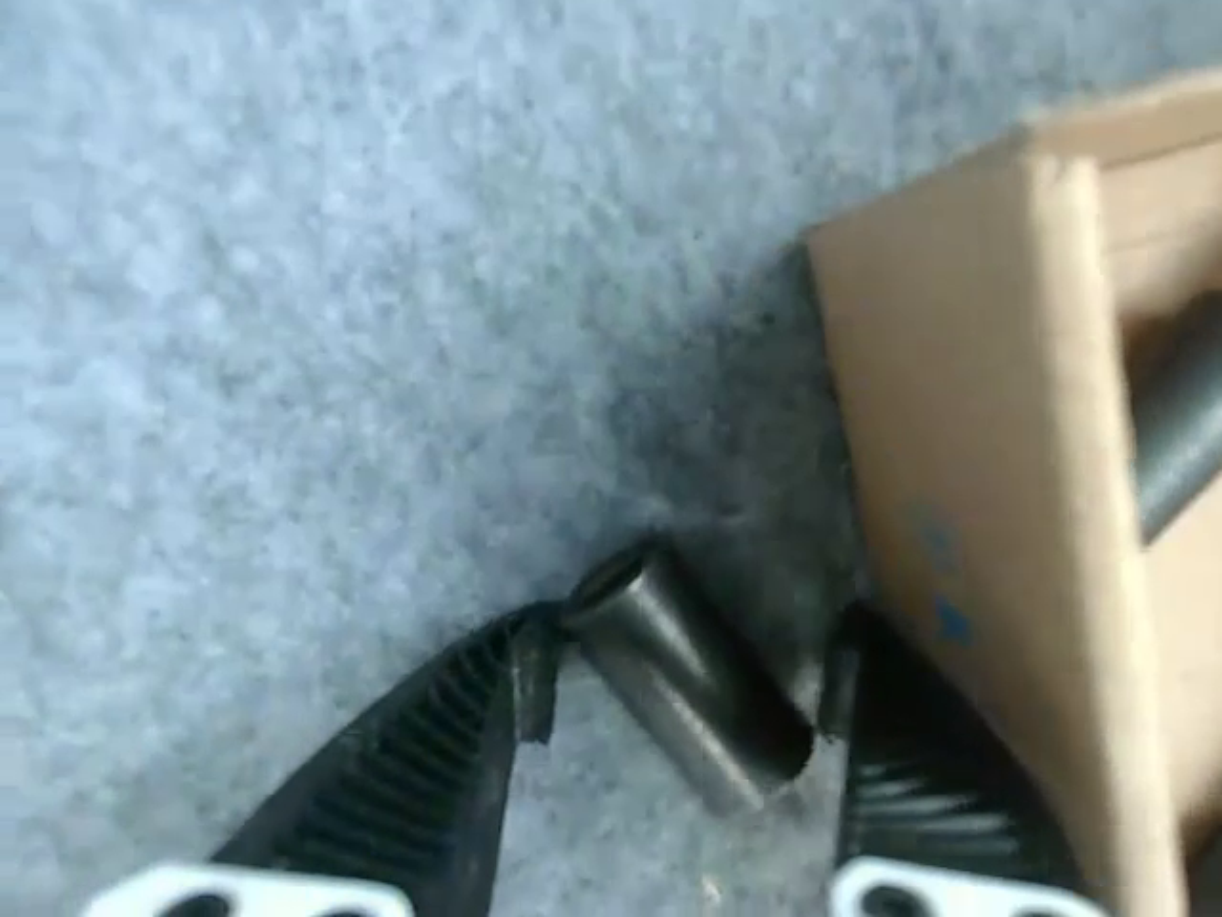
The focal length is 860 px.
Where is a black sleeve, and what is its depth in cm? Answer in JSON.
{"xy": [697, 690], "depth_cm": 10.3}
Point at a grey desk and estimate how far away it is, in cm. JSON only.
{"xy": [289, 287], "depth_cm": 10.7}
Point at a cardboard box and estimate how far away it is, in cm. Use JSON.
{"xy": [965, 423], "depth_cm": 8.1}
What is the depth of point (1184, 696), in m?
0.13
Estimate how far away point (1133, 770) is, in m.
0.07
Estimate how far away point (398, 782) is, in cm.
8.8
